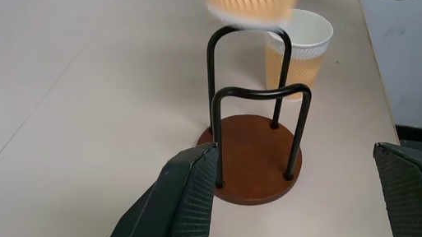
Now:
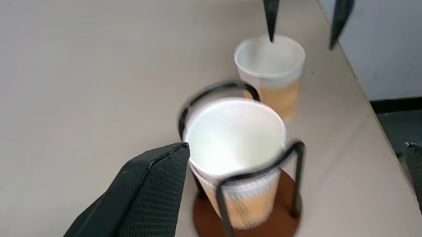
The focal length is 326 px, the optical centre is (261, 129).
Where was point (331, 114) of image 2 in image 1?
[346, 100]
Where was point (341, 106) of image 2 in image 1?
[358, 96]
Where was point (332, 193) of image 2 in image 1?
[329, 167]
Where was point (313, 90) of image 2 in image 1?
[335, 76]
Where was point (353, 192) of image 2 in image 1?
[349, 171]
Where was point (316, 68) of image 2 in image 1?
[342, 58]
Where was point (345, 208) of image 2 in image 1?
[338, 183]
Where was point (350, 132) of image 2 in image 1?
[361, 120]
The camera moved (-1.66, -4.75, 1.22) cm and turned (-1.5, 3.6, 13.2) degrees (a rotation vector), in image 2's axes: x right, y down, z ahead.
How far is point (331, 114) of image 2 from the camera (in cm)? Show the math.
Match in image 1: (346, 100)
Lens distortion: small
Corrected for the turn = (346, 100) rotated by (1.5, -3.6, -13.2) degrees = (315, 76)
Shift in y = 76 - 114 = -38 px
Pixels from centre = 76 - 129 = -53 px
Depth = (focal length × move down - pixels from centre × move ahead) / shift = (326 × (-4.75) - (-53) × 1.22) / (-38) = (-1548.5 - (-64.66)) / (-38) = -1483.84 / (-38) = 39.0 cm
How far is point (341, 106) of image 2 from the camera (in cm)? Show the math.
Match in image 1: (358, 96)
Lens distortion: small
Corrected for the turn = (358, 96) rotated by (1.5, -3.6, -13.2) degrees = (326, 69)
Shift in y = 69 - 106 = -37 px
Pixels from centre = 69 - 129 = -60 px
Depth = (focal length × move down - pixels from centre × move ahead) / shift = (326 × (-4.75) - (-60) × 1.22) / (-37) = (-1548.5 - (-73.2)) / (-37) = -1475.3 / (-37) = 39.9 cm
